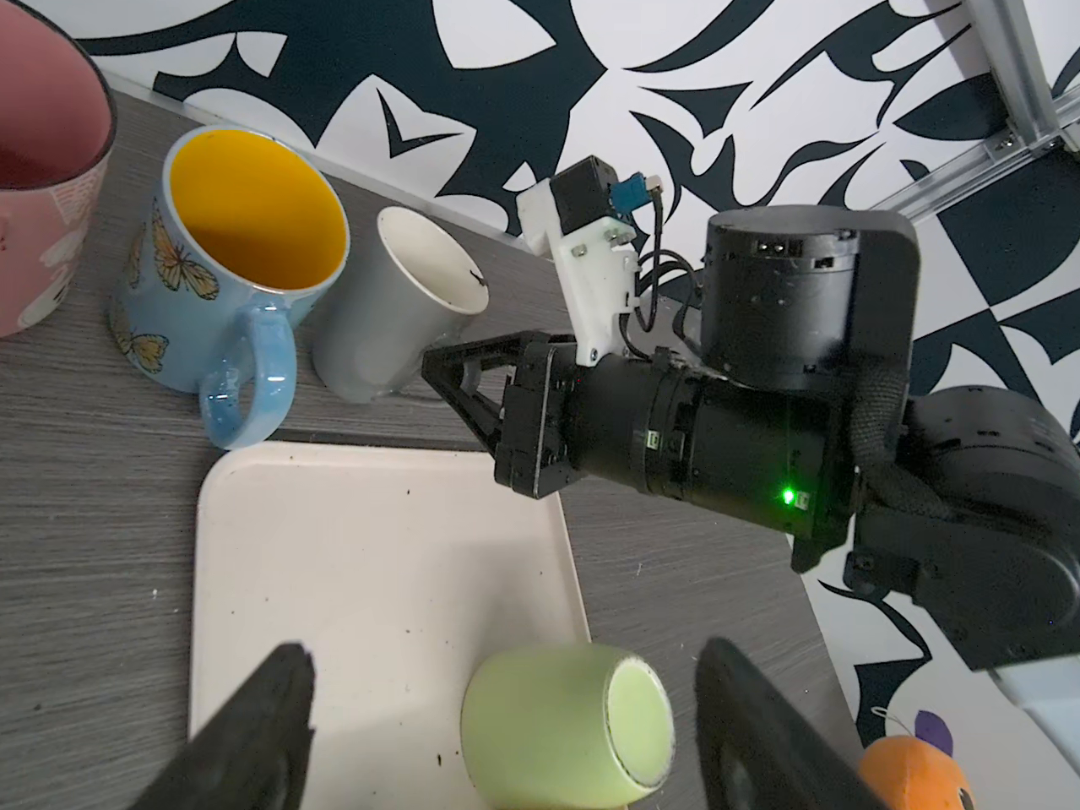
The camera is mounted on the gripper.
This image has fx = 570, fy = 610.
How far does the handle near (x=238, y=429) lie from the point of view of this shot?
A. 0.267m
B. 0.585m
A
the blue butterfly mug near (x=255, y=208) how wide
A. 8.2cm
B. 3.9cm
A
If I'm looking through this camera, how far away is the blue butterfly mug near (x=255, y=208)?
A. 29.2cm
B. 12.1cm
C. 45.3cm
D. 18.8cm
A
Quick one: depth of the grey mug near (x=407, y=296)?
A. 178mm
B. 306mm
B
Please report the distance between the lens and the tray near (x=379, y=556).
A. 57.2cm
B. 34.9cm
B
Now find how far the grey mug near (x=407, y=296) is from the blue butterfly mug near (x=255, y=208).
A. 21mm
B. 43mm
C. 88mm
C
